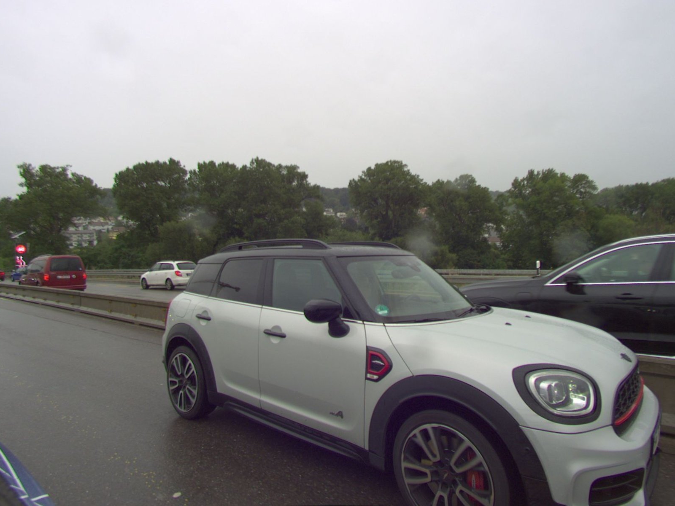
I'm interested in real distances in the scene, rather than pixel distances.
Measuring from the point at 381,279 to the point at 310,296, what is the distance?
2.62 feet

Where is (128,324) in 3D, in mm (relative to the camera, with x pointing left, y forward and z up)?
(4867, 9869, -1643)

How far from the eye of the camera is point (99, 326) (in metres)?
9.81

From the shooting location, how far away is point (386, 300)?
422 cm

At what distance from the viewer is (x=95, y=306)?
11549 millimetres

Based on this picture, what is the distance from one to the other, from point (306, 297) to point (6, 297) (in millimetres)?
20084

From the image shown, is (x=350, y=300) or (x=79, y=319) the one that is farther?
(x=79, y=319)

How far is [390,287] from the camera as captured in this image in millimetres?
4183

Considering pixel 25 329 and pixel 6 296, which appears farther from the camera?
pixel 6 296

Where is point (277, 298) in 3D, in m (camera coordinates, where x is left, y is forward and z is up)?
(0.72, 5.17, -0.55)

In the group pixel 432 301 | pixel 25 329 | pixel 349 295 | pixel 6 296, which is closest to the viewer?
pixel 432 301

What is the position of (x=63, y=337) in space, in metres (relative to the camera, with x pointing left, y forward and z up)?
(5.37, 8.29, -1.62)

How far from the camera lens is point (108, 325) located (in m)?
9.95

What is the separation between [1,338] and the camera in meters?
8.38

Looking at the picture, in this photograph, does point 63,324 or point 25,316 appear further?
point 25,316

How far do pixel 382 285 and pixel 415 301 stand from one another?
389 millimetres

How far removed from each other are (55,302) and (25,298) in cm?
432

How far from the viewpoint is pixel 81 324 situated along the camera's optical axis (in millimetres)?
9924

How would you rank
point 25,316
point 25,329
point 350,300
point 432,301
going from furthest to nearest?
point 25,316, point 25,329, point 350,300, point 432,301

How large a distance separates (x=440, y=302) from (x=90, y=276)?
732 inches

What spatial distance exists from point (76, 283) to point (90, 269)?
0.81 m

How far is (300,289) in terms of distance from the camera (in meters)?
4.44

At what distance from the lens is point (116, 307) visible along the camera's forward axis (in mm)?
10577
